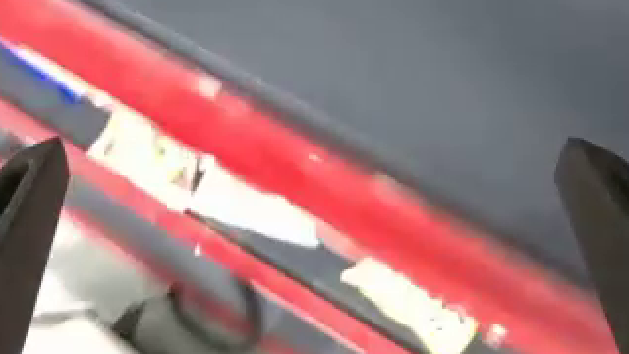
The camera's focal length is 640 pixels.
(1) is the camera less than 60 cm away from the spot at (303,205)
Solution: yes
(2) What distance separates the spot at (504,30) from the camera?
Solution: 28.0 cm
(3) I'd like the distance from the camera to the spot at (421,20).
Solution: 28.0 cm
